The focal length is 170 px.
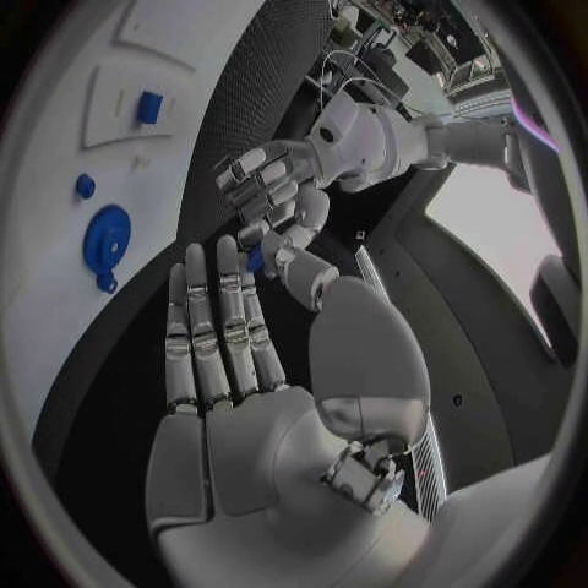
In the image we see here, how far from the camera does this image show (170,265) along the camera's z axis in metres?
0.303
